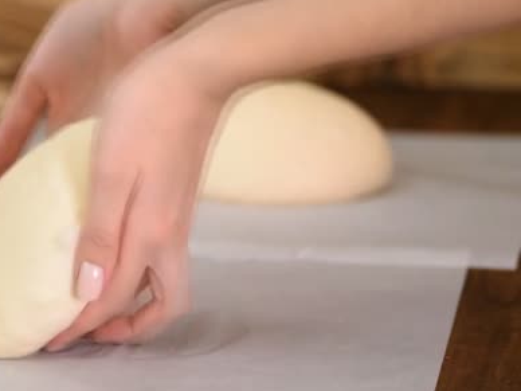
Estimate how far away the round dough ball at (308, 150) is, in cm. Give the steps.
Edges: (207, 155), (393, 155)
Actual span ~ 13.5 cm
Apparent span = 393 - 207 = 186 px
Focal length ~ 2340 px
Distance from the camera = focal length * actual span / apparent span = 2340 * 13.5 / 186 = 169.8 cm
